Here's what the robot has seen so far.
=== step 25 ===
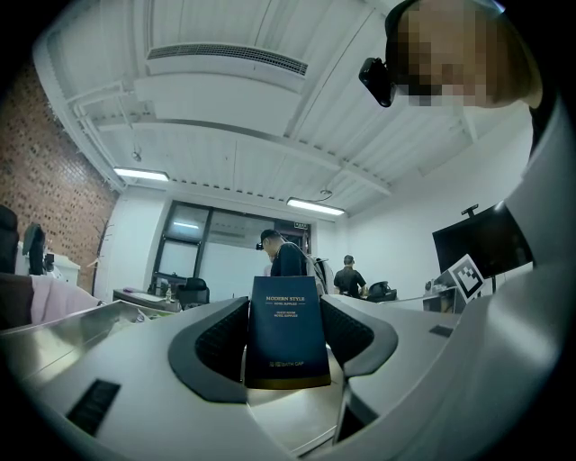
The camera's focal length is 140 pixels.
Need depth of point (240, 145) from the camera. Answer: around 5.9 feet
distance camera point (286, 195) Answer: around 10.3 feet
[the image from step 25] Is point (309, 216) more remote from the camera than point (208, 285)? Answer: yes
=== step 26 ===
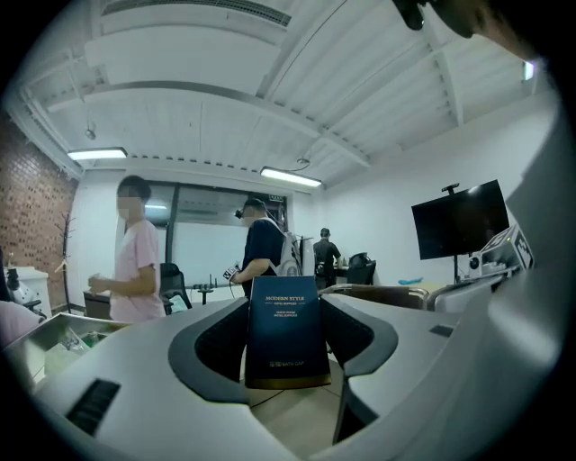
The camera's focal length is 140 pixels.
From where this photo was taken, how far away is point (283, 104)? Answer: around 4.5 feet
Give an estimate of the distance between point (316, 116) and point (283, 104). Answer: around 1.7 feet
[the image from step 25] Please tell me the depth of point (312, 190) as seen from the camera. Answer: around 9.6 feet
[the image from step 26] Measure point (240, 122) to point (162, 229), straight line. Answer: around 7.8 feet
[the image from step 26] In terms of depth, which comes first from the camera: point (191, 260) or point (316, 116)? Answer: point (316, 116)
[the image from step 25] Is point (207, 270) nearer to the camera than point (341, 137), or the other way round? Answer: point (341, 137)
